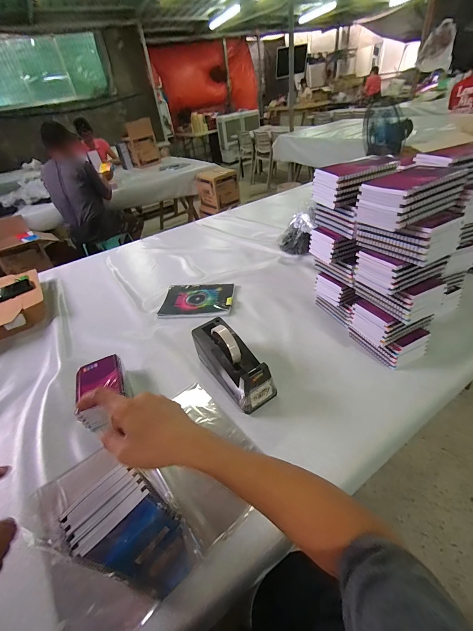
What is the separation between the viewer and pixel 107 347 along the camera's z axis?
71.5 cm

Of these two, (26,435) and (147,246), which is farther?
(147,246)

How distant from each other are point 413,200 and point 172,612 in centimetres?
61.7

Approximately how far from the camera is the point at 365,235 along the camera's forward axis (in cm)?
50.2

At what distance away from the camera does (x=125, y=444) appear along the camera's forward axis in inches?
10.40

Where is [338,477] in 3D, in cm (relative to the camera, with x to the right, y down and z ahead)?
(15.7, 25.0, 42.7)

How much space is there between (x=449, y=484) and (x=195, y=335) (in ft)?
3.893

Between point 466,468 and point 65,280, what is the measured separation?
1714mm

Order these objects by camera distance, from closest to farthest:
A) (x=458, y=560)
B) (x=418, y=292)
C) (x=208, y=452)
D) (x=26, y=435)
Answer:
(x=208, y=452), (x=418, y=292), (x=26, y=435), (x=458, y=560)

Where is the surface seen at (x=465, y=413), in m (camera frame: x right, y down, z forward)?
(1.020, 0.437, 1.230)

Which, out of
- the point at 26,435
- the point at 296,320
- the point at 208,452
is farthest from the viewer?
the point at 296,320

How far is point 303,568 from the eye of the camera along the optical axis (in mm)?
456

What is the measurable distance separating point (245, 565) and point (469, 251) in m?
0.692

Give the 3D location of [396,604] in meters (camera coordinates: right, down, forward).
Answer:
(0.109, 0.196, 0.188)

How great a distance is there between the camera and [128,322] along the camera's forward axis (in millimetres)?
790

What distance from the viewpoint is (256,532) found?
0.383 metres

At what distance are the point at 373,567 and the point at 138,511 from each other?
24.3 centimetres

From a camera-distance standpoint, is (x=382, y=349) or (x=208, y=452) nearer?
(x=208, y=452)

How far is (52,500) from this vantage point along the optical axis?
43.8 cm

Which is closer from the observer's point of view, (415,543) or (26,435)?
(26,435)

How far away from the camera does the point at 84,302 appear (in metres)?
0.896

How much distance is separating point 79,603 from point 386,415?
512 mm

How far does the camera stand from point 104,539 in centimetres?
29.8
